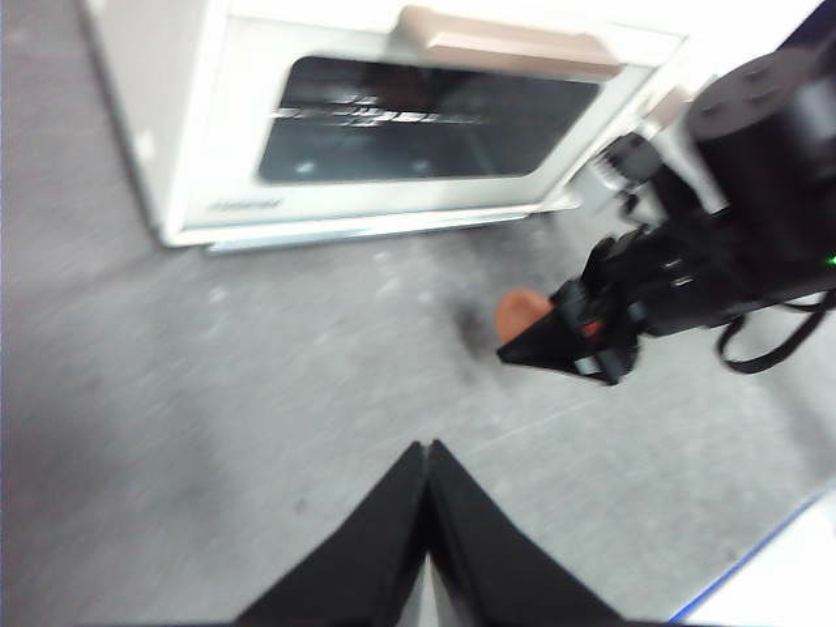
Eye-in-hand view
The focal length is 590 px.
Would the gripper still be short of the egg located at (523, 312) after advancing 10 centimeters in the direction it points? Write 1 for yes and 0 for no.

1

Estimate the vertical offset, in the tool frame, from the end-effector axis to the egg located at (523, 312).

7.1 centimeters down

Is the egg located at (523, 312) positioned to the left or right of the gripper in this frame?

right

